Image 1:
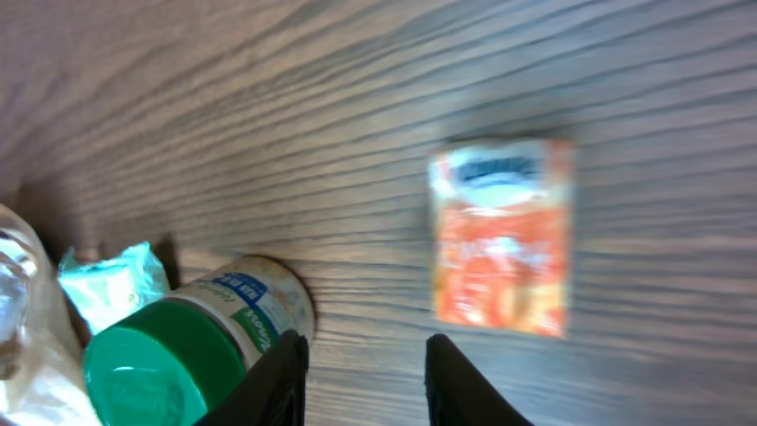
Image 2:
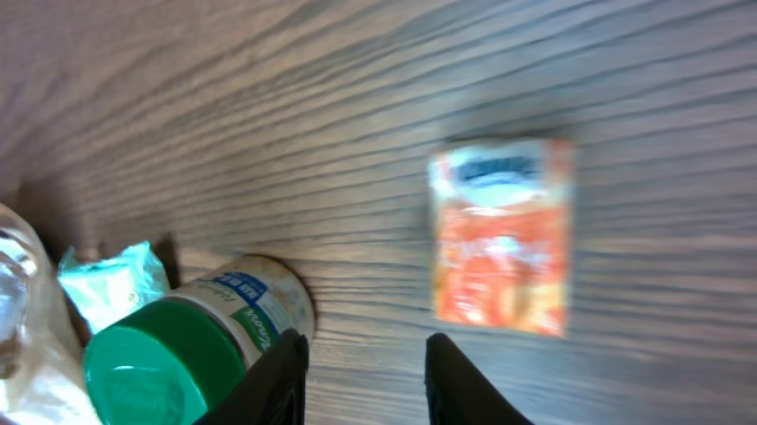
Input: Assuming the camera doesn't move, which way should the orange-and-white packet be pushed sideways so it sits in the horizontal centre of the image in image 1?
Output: left
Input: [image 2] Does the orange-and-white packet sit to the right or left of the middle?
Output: right
